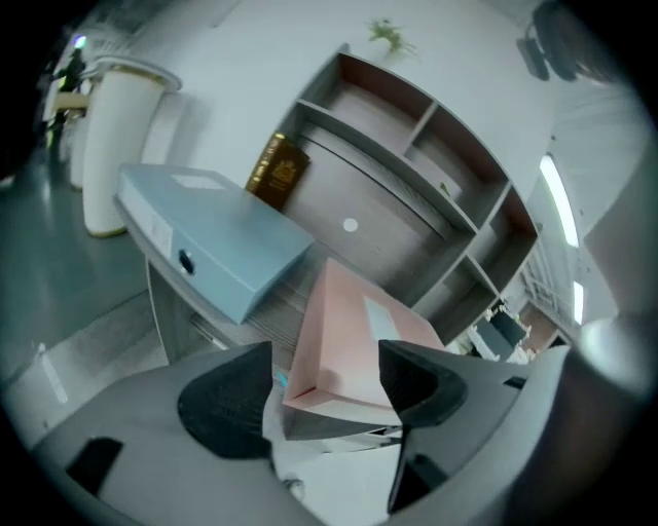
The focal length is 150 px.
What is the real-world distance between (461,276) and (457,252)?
0.204 metres

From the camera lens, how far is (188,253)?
12.1cm

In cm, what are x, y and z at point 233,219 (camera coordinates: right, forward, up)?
(-13.1, 19.4, 6.6)

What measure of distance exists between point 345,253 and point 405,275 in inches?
9.54

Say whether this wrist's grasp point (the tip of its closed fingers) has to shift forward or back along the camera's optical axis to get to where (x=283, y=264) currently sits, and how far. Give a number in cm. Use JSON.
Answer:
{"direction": "forward", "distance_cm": 7.6}

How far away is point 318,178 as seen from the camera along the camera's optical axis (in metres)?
0.483

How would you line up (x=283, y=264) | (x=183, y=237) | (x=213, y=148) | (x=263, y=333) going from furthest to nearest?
(x=213, y=148) → (x=283, y=264) → (x=263, y=333) → (x=183, y=237)

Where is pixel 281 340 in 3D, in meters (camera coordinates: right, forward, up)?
(-0.052, 0.163, -0.085)

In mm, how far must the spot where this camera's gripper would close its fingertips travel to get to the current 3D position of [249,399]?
71

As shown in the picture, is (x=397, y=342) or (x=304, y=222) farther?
(x=304, y=222)

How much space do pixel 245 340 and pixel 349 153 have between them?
0.543m

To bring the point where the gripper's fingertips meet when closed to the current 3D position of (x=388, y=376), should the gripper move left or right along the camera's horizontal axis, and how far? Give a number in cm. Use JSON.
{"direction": "right", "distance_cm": 2.5}

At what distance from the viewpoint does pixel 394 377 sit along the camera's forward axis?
0.214 feet

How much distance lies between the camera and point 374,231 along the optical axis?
0.516m

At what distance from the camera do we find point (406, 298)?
49.2 cm

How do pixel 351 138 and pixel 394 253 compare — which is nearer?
pixel 351 138

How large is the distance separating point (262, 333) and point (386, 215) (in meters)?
0.494

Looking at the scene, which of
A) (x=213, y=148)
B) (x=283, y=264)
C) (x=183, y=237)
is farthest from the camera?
(x=213, y=148)

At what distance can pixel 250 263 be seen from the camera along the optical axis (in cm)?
14.9

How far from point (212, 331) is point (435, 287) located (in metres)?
0.749

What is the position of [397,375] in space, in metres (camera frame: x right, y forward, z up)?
(0.034, 0.063, -0.054)

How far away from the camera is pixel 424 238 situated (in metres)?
0.490

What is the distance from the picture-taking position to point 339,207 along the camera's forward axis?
508 mm

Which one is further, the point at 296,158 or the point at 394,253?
the point at 394,253

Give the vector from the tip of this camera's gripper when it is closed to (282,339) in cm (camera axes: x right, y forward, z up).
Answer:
(-6.0, 5.5, -3.1)

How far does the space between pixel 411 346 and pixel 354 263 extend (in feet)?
1.662

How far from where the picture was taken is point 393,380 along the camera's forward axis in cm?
6.6
